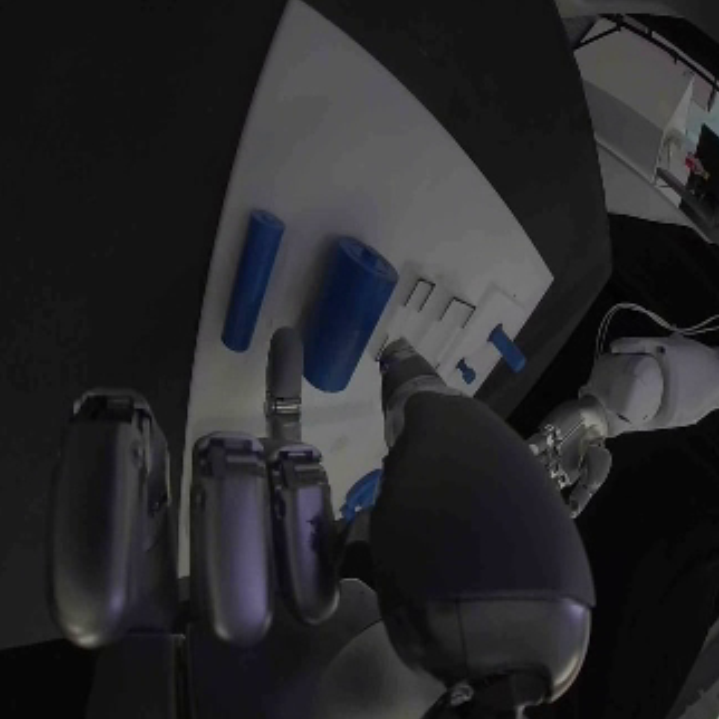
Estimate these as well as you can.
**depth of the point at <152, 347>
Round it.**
11 centimetres

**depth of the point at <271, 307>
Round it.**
13 centimetres

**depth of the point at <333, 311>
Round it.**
13 centimetres

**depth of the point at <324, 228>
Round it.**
12 centimetres

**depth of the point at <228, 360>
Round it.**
13 centimetres

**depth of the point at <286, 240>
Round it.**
12 centimetres

